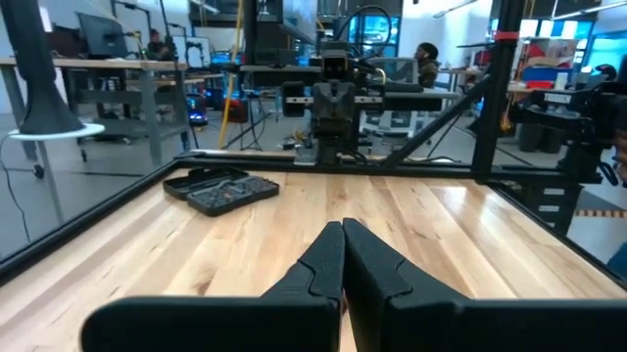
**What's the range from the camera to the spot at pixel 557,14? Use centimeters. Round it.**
466 centimeters.

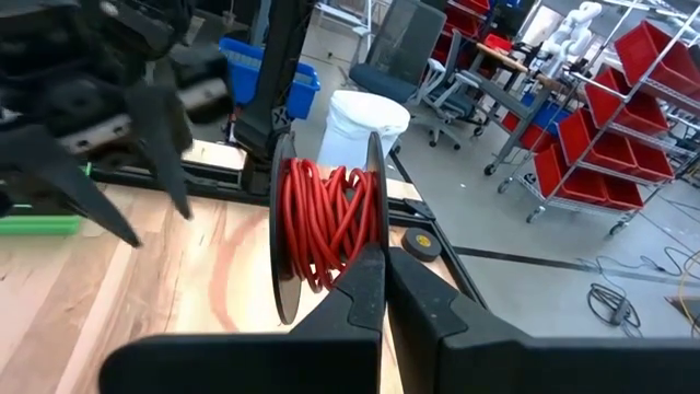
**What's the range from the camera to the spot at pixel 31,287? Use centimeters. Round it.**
37 centimeters.

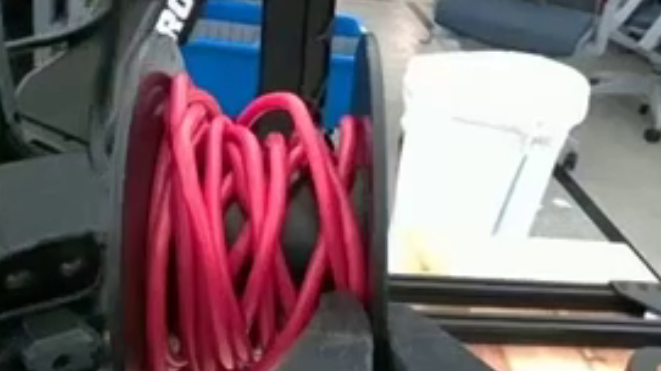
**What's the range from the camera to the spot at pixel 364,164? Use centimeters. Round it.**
12 centimeters.

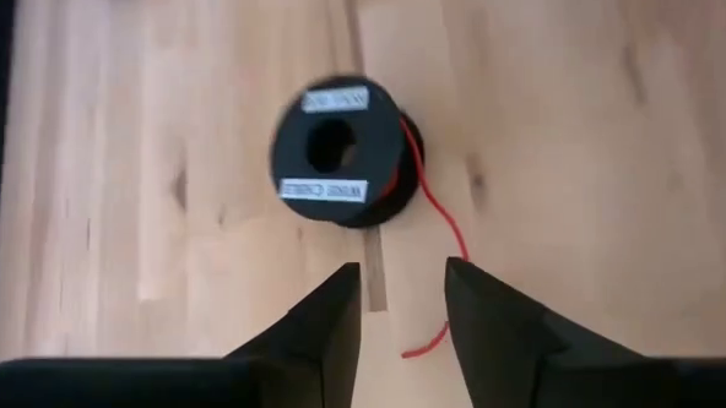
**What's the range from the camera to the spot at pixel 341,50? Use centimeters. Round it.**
23 centimeters.

